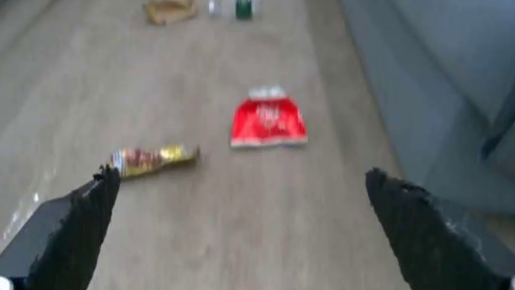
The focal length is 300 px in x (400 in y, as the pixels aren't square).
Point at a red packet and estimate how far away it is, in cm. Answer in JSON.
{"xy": [267, 120], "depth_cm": 64.7}
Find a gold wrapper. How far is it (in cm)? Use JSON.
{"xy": [134, 162], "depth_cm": 61.7}
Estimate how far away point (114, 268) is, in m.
0.49
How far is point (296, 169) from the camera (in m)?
0.61
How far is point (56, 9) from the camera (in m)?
1.13
